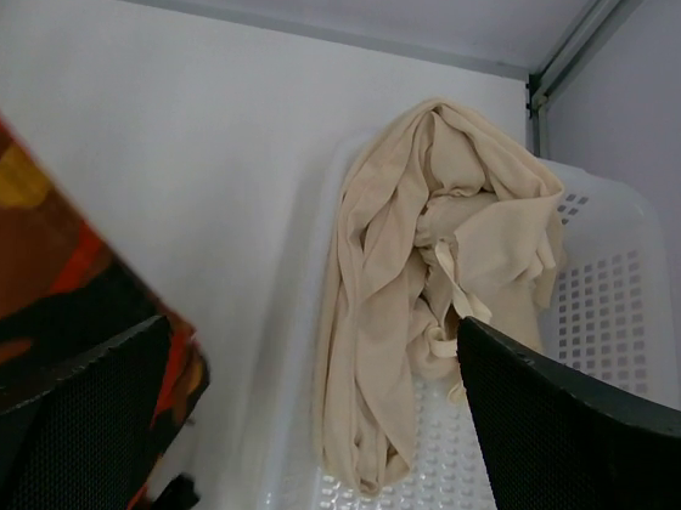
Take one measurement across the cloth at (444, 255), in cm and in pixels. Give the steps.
Actual size ≈ 27.0 cm
Edges: (399, 479), (474, 111)
Size in pixels = √((474 - 399)² + (479 - 111)²) = 376 px
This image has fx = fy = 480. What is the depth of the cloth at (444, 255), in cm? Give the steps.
Depth = focal length × actual size / size in pixels = 480 × 27.0 / 376 = 34.5 cm
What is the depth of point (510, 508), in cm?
10.8
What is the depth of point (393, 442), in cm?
35.1
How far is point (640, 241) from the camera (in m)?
0.368
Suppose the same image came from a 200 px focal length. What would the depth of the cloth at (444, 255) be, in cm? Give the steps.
Depth = focal length × actual size / size in pixels = 200 × 27.0 / 376 = 14.4 cm
